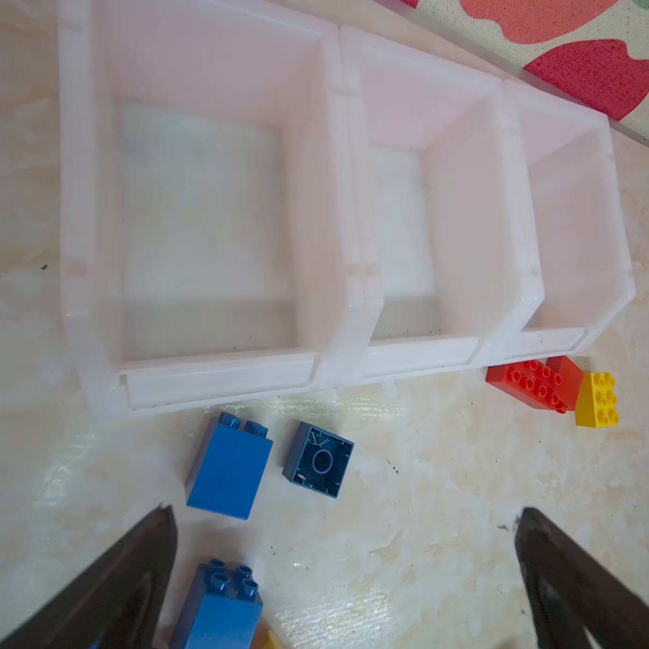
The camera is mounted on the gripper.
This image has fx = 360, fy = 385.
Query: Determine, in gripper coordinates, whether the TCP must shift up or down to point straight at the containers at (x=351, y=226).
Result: up
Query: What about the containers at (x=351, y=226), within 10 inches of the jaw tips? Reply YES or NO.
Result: YES
